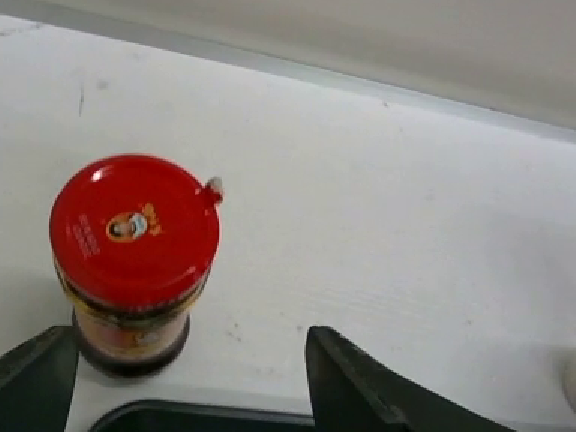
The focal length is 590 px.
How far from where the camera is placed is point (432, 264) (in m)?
0.41

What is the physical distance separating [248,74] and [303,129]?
0.203 feet

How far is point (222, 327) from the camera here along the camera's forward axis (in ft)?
1.15

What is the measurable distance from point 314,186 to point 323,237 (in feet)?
0.13

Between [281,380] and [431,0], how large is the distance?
0.933ft

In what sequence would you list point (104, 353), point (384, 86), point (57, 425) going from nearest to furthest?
point (57, 425) → point (104, 353) → point (384, 86)

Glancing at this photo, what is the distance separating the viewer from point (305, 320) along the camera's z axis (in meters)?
0.37

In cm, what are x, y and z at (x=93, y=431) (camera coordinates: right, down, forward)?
(-9.9, 11.0, 28.0)

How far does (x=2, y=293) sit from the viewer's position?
325 millimetres

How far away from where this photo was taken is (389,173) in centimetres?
44.2

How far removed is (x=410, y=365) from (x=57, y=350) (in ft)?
0.93

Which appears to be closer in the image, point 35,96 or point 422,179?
point 35,96

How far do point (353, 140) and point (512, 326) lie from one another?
170 mm

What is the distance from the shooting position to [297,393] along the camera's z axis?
34.3cm

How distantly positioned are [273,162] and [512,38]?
7.86 inches

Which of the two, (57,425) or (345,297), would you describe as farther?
(345,297)

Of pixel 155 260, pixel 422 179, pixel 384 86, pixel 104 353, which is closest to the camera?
pixel 155 260

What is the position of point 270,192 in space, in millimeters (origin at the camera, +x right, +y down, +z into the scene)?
(-13, -16, 408)

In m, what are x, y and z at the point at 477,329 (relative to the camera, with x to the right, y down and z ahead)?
(0.124, 0.075, 0.397)

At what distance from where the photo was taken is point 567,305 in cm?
42.5

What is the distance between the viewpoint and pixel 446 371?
376mm

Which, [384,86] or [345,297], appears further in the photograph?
[384,86]

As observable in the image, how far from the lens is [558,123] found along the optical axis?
519 mm
